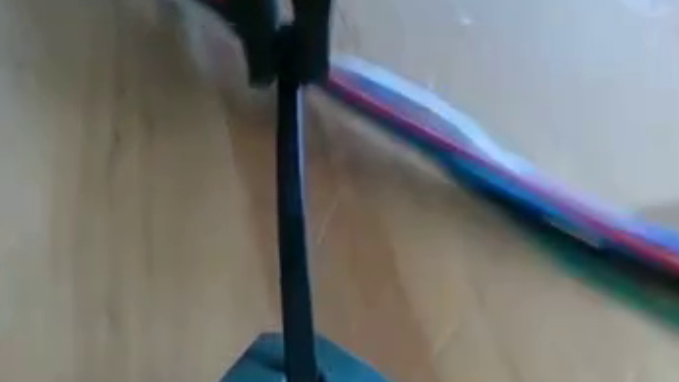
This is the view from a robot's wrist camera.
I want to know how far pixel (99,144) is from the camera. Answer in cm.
14.2 cm

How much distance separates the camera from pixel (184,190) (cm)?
14.0 cm

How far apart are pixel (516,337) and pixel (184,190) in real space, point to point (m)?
0.077 m

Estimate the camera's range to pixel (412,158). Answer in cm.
15.8 cm

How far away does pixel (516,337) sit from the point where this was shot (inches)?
5.4 in

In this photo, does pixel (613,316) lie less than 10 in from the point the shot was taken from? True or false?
true

